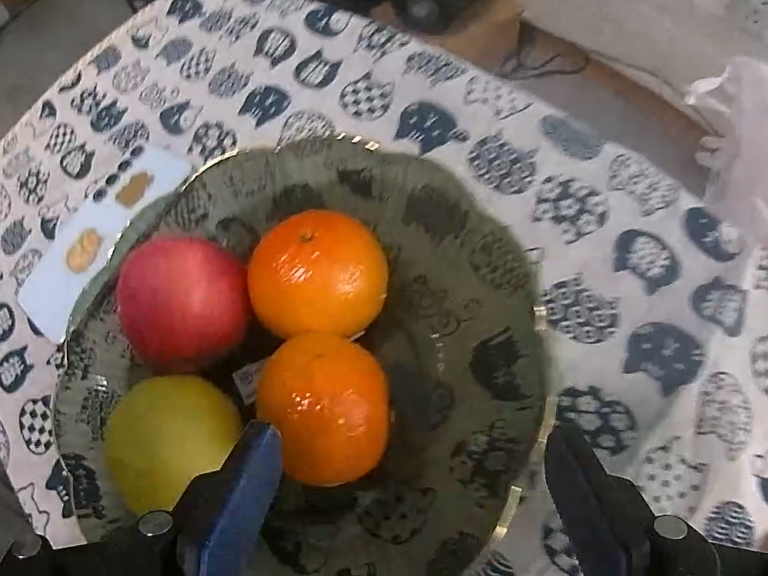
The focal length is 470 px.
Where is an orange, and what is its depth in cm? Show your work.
Position in the image: (322, 389)
Edges: (322, 333), (322, 485)
Apparent span = 485 - 333 = 152 px
True span ~ 6.3 cm
Depth = focal length * true span / apparent span = 470 * 6.3 / 152 = 19.5 cm
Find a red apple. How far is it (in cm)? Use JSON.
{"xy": [181, 292], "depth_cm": 19.8}
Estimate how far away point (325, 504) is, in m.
0.215
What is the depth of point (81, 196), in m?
0.303
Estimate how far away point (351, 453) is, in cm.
18.1
